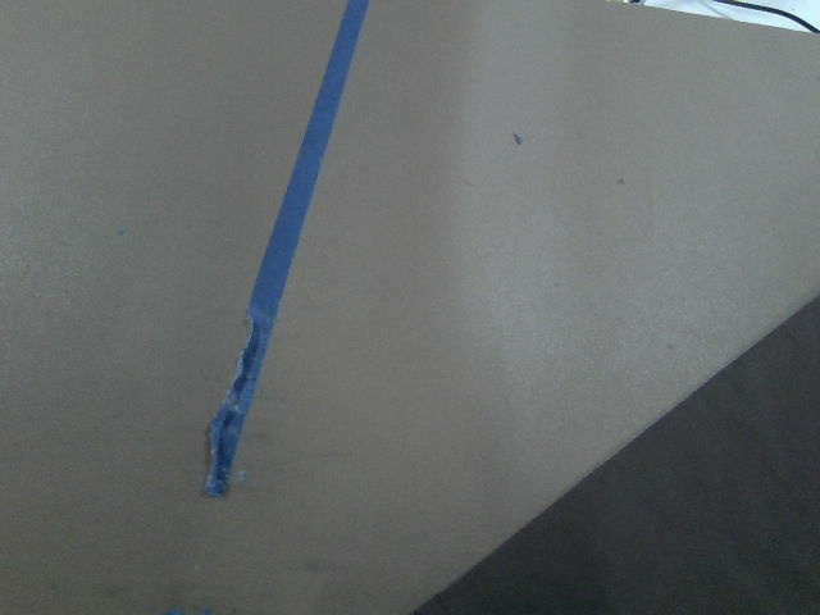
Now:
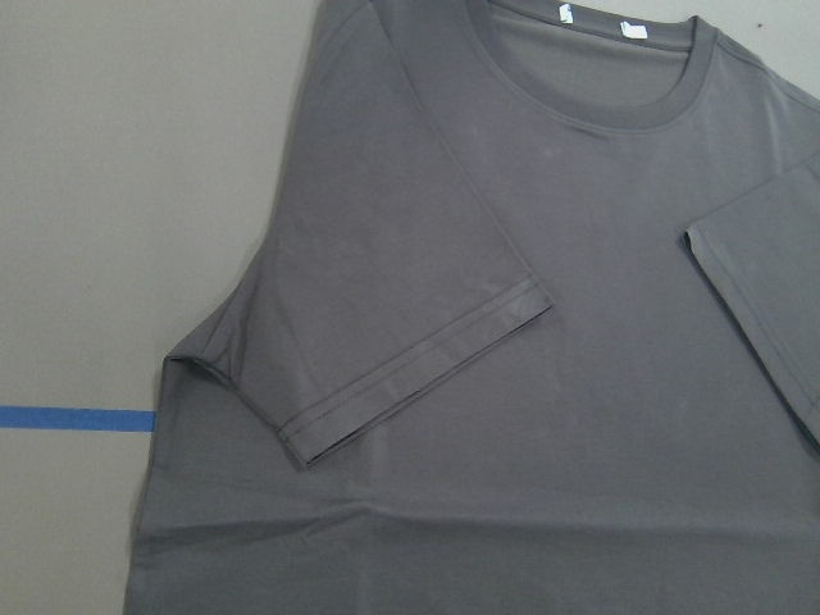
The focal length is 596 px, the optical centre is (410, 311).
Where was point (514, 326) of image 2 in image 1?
out of view
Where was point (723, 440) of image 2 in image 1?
out of view
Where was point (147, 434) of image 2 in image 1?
out of view
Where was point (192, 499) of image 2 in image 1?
out of view
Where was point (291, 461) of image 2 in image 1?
out of view
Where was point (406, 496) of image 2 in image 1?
out of view
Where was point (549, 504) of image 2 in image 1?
out of view
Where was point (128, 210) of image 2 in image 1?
out of view
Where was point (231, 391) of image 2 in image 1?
out of view
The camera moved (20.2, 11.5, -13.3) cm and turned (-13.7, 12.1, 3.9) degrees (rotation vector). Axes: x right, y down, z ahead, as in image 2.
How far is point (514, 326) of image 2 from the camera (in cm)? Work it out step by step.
In image 1: out of view, so can't triangulate
Estimated depth ~ 34.6 cm
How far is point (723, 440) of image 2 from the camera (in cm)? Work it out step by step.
In image 1: out of view, so can't triangulate
Estimated depth ~ 35.6 cm
